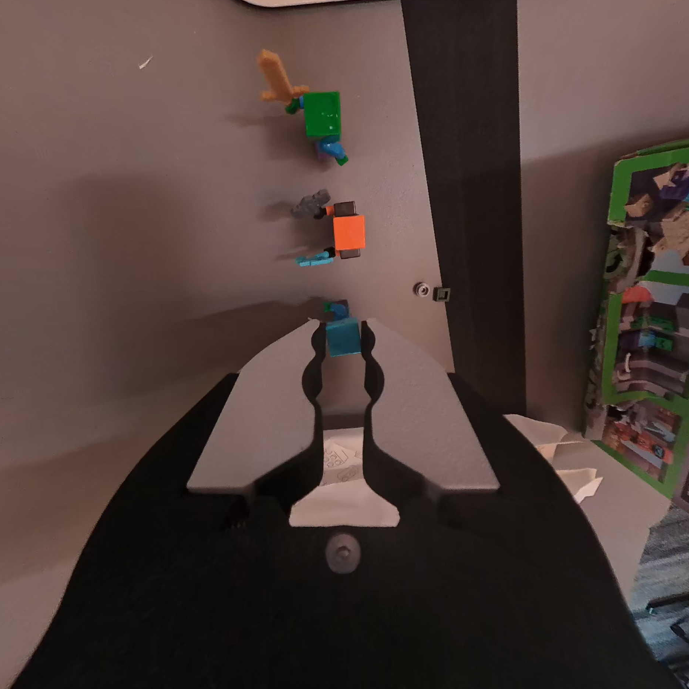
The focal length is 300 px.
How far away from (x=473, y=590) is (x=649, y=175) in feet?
0.617

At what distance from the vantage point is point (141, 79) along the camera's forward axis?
12.3 cm

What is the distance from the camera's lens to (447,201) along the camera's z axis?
15.5 centimetres

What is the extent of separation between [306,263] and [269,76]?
0.201 ft

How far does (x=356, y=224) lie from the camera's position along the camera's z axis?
0.114 meters

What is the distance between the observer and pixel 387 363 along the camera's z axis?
0.099 metres

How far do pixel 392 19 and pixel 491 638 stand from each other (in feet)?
0.632

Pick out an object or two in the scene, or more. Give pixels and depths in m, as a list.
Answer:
- tan sword (277,77): 0.092 m
- green set box (650,314): 0.157 m
- black strip (465,179): 0.151 m
- orange-headed minifigure (347,233): 0.115 m

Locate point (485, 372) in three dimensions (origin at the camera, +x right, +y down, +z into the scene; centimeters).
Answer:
(9.4, 1.9, 20.2)

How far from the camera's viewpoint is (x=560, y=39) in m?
0.131

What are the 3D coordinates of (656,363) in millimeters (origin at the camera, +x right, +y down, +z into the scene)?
(168, 10, 162)

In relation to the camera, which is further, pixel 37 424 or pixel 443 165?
pixel 37 424

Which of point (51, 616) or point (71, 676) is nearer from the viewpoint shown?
point (71, 676)

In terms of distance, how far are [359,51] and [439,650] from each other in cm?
18.6

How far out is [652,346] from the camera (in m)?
0.162

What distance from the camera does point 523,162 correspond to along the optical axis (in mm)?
151

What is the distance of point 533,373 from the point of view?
0.676ft

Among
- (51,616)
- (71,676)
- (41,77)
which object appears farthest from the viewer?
(51,616)
